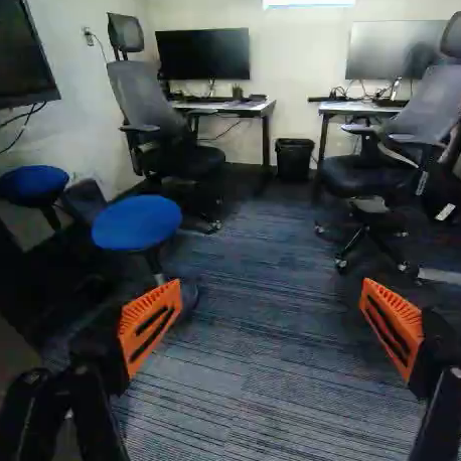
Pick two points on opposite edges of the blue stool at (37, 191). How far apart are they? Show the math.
Real size ≈ 25.0 cm
Edges: (28, 207), (52, 166)
Size in the image = √((52 − 28)² + (207 − 166)²) = 48 px
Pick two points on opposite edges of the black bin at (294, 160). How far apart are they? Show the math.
Real size ≈ 30.9 cm
Edges: (277, 160), (309, 160)
Size in the image = 309 − 277 = 32 px
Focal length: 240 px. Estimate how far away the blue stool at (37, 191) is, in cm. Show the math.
Depth = focal length × real size ÷ size in the image = 240 × 25.0 ÷ 48 = 125.0 cm
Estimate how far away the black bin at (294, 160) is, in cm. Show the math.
Depth = focal length × real size ÷ size in the image = 240 × 30.9 ÷ 32 = 231.8 cm
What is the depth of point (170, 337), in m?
1.095
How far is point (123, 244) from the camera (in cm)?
82.4
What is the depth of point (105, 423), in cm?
8.2
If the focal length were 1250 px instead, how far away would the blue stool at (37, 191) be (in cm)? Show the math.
Depth = focal length × real size ÷ size in the image = 1250 × 25.0 ÷ 48 = 651.0 cm
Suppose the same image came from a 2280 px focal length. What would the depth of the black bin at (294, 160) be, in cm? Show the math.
Depth = focal length × real size ÷ size in the image = 2280 × 30.9 ÷ 32 = 2201.6 cm
